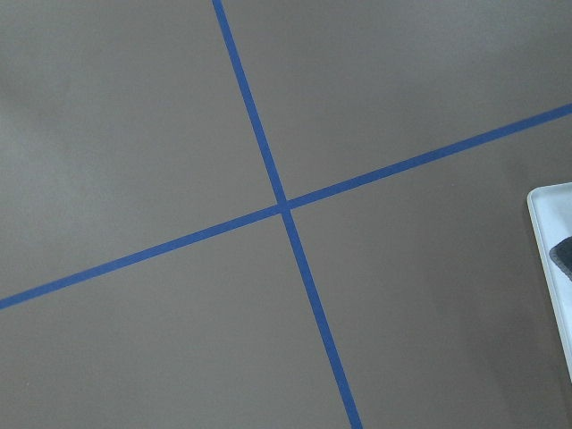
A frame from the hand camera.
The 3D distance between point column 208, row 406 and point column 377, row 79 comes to 37.5 cm.
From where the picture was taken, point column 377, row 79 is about 44.3 cm away.
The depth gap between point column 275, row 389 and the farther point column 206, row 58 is 6.8 cm.
